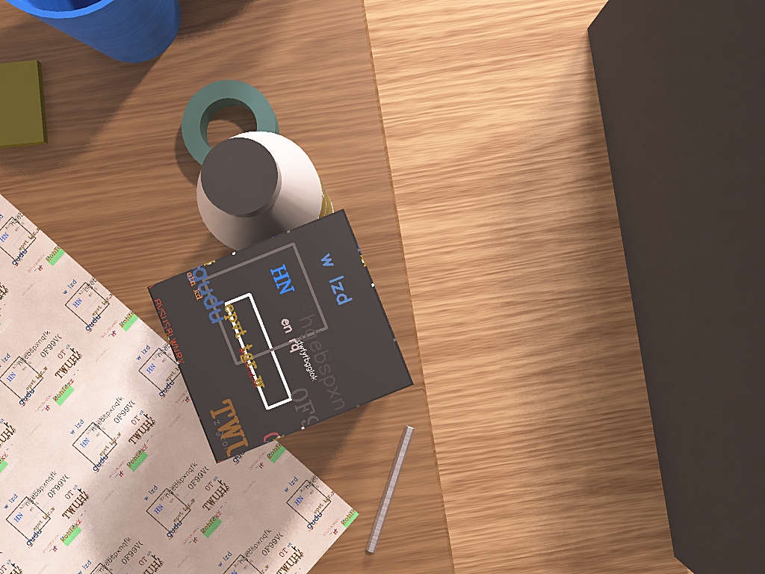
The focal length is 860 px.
From the viewpoint of this photo, point (518, 155) is 1.292 m away.
Between point (515, 287) and the bottle at (258, 189), the nearer to the camera turns out to be the bottle at (258, 189).
The depth of the box at (280, 335) is 0.303 m.
The z-distance from the camera to point (192, 522) is 0.497 m.
